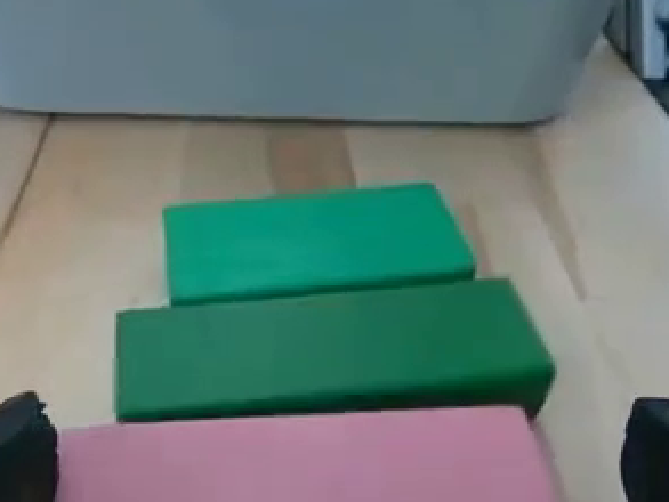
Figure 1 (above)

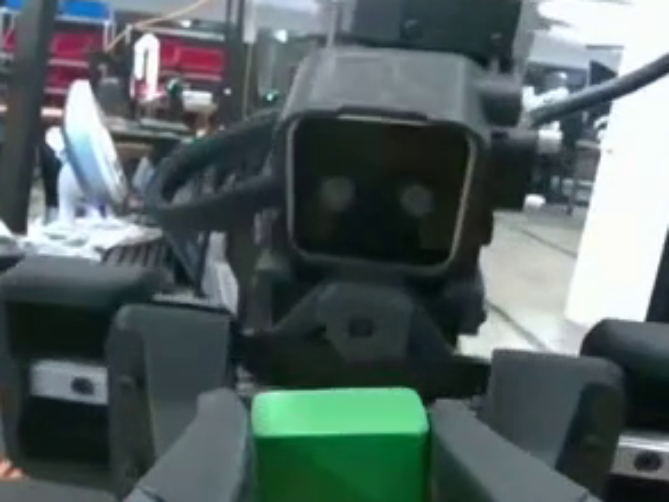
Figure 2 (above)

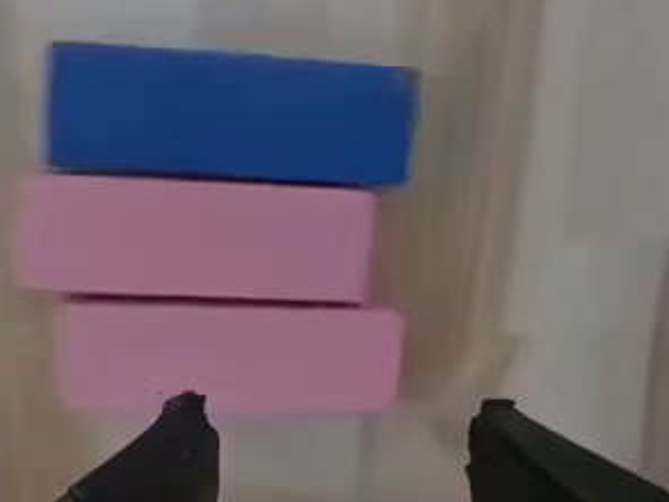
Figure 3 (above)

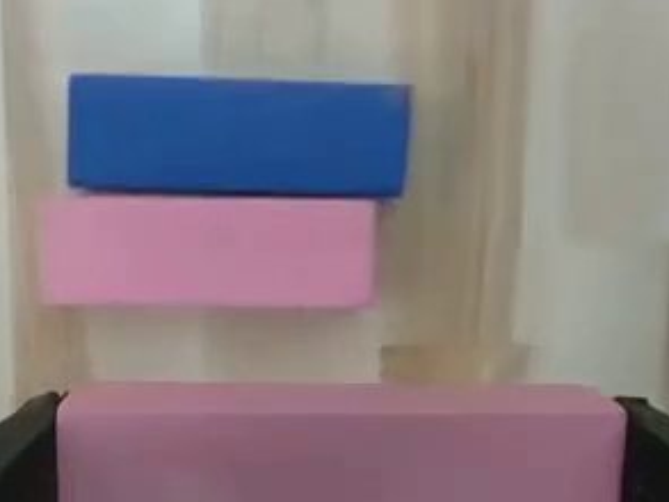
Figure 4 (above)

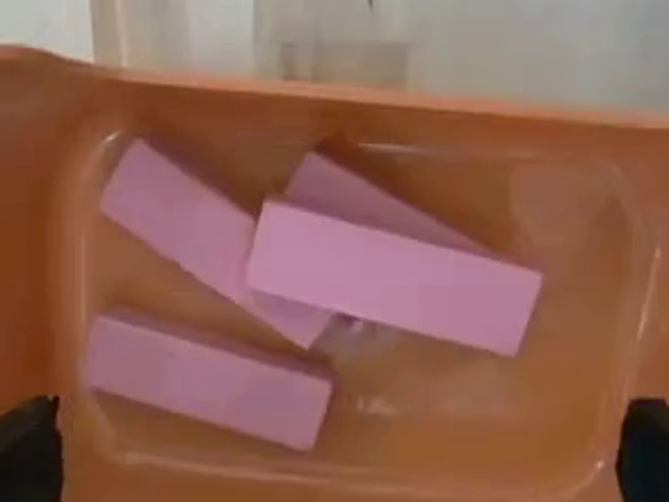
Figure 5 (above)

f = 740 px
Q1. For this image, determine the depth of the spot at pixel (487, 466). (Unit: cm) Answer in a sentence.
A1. I'd say 23.6 cm.

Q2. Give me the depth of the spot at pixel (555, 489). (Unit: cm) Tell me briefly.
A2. Maybe 23.6 cm.

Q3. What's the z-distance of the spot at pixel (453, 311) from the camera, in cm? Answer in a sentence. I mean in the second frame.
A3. That's 18.9 cm.

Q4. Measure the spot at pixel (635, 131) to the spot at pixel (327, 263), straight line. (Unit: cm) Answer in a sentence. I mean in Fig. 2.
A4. That's roughly 456.1 cm.

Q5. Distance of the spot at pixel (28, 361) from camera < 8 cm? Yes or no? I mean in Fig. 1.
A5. No

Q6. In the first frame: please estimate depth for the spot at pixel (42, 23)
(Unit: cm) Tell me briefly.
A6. Roughly 18.6 cm.

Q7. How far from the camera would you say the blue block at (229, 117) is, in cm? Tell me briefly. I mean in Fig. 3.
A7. Approximately 15.2 cm.

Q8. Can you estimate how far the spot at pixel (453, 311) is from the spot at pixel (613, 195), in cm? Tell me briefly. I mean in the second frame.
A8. Best guess: 454.0 cm.

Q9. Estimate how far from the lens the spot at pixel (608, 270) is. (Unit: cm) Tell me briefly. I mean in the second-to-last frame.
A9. 18.8 cm, roughly.

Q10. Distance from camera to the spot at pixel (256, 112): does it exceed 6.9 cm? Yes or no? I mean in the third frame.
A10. Yes

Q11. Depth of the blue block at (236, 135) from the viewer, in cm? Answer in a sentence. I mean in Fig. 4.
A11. The depth is 16.2 cm.

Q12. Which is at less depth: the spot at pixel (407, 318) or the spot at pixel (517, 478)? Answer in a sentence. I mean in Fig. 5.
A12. The spot at pixel (407, 318) is closer to the camera.

